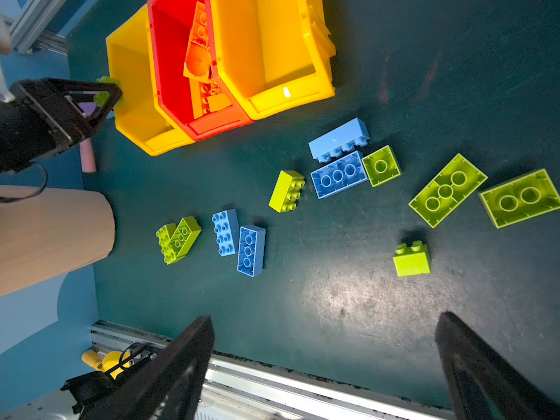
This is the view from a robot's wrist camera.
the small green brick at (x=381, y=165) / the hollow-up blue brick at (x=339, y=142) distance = 5.2 centimeters
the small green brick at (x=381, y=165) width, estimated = 3.3 centimeters
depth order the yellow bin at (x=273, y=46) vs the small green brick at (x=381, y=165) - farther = The yellow bin
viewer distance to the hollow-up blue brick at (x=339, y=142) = 26.1 centimeters
